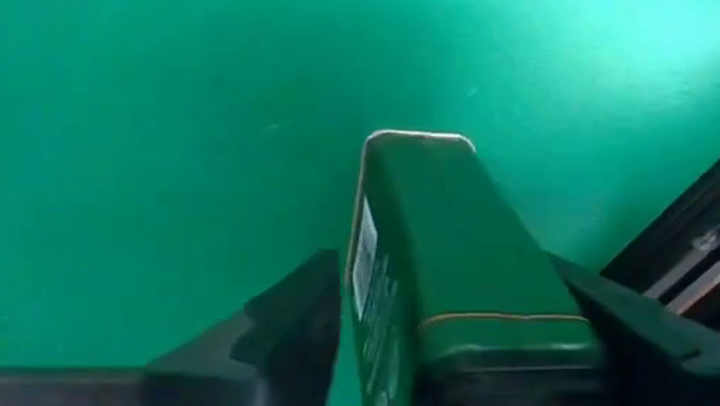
**Along the viewing direction, how far away is the spot at (387, 155) (centimetres)? Leave out the unit.**
11.8

**How far is the square spice tin located at (427, 216) from the spot at (647, 326) (centimetres)? Leave out the unit.**
4.1

**Which is at a greater distance from the camera, the spot at (336, 3) or the square spice tin located at (427, 216)?**
spot at (336, 3)

**What depth would a depth sensor at the camera report for the spot at (337, 3) (centimetres)? Leave out the unit.**
11.1

